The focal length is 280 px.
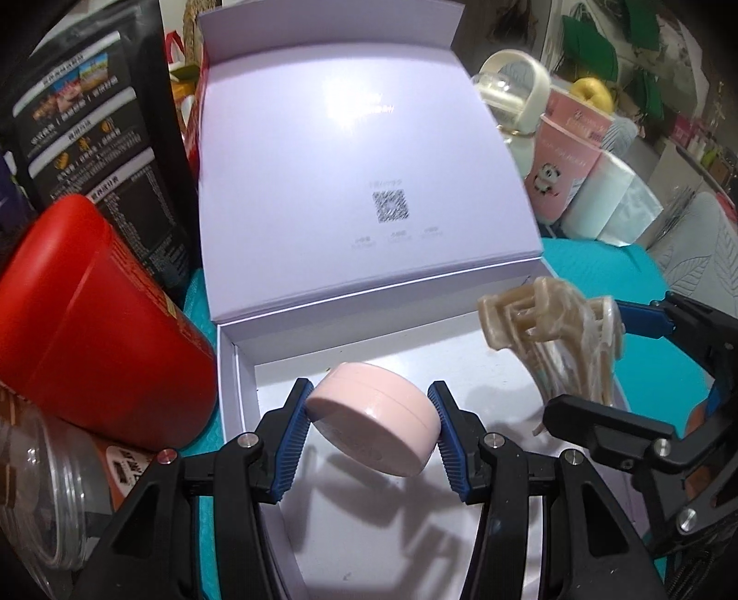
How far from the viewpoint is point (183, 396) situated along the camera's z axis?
0.134 m

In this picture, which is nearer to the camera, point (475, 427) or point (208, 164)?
point (475, 427)

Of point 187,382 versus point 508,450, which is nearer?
point 508,450

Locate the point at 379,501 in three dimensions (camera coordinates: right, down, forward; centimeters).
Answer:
(0.7, 11.2, 14.1)

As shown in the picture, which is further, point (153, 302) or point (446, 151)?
point (446, 151)

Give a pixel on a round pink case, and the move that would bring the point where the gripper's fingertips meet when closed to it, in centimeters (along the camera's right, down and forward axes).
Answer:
[374, 423], offset (0.2, -0.2, -5.1)

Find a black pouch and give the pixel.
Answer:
(92, 129)

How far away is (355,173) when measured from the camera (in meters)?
0.154

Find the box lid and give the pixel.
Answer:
(360, 161)

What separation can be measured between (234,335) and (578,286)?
31.2 centimetres

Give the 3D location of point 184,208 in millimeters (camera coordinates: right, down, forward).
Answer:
(-141, -80, 174)

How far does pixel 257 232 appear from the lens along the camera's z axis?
0.472 ft

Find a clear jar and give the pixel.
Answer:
[56, 485]

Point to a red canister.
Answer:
(92, 322)

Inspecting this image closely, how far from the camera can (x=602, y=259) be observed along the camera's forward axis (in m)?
0.261

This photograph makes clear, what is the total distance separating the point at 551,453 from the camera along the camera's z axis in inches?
6.09

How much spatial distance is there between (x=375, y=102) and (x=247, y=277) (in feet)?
0.486

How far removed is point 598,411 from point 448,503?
115mm

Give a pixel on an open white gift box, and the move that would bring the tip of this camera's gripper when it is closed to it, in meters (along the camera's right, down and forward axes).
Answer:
[231, 369], offset (-0.075, -0.003, 0.011)

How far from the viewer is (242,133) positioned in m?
0.143

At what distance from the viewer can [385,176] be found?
157mm

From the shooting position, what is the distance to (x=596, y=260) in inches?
10.22
